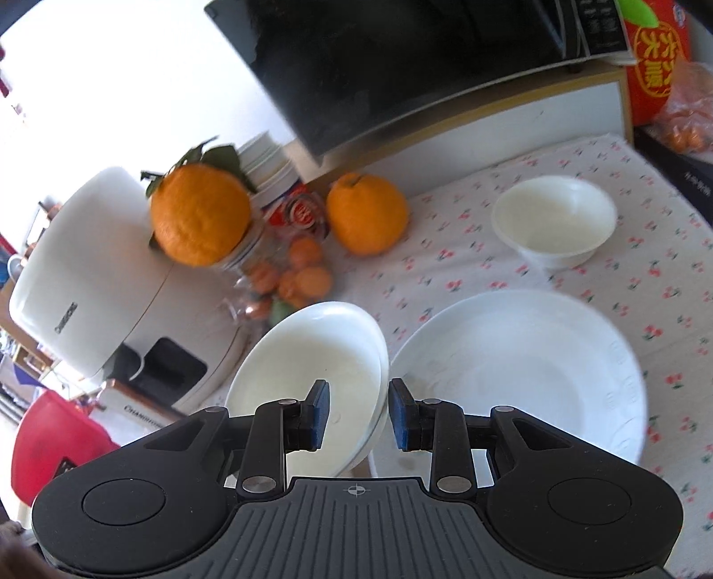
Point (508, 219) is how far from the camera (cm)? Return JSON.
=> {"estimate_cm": 28.4}
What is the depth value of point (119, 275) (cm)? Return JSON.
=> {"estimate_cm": 28.1}
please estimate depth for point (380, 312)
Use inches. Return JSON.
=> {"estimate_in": 13.4}
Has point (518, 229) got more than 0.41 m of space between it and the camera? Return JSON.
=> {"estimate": false}
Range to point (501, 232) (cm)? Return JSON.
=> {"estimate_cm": 26.2}
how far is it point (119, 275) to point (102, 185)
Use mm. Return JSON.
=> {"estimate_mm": 110}
